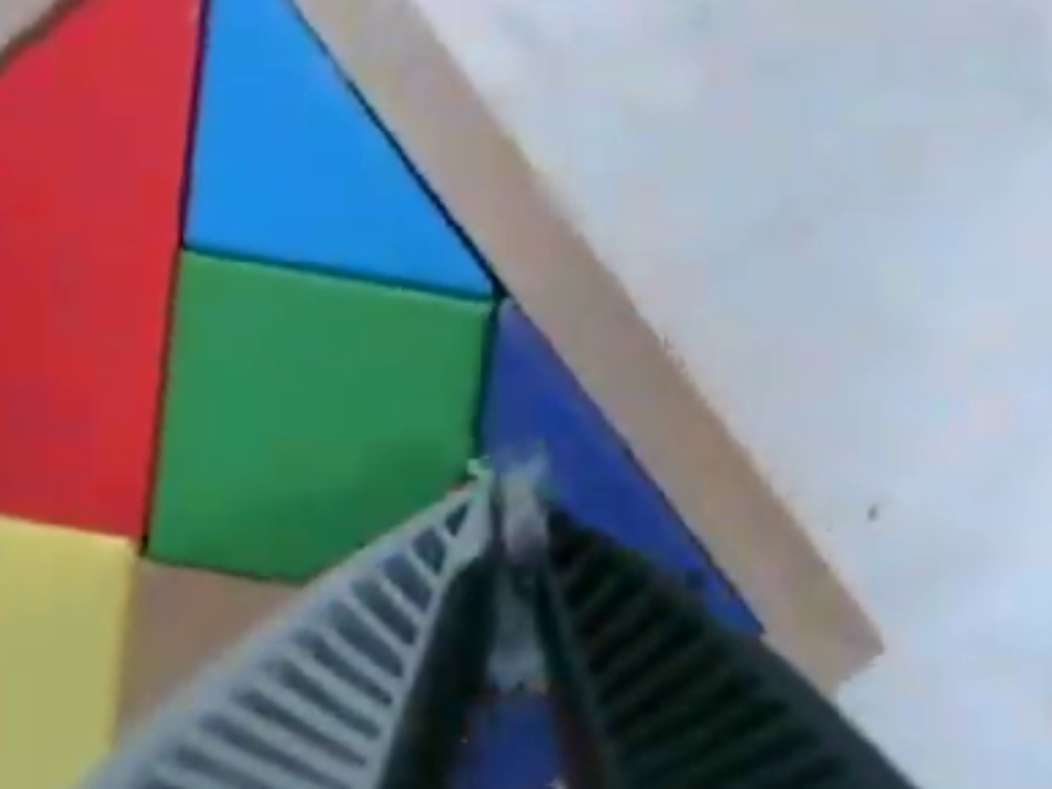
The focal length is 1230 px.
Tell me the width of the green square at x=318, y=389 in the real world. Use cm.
3 centimetres
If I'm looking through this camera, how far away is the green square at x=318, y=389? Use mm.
132 millimetres
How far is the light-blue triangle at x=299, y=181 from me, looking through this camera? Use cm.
13 centimetres
